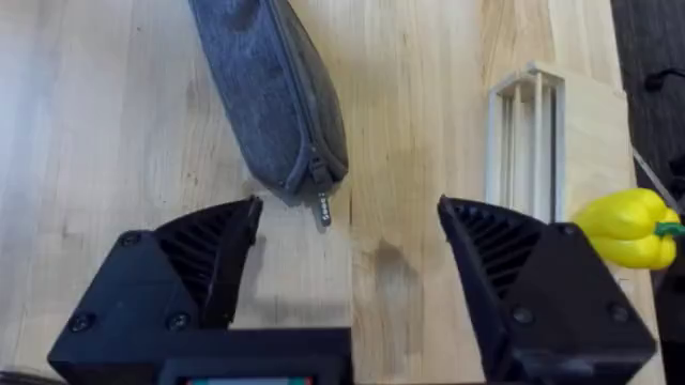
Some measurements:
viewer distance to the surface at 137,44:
318 mm
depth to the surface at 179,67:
322 mm
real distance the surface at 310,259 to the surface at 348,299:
45 mm
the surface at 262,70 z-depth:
261 mm
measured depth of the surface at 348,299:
320 mm
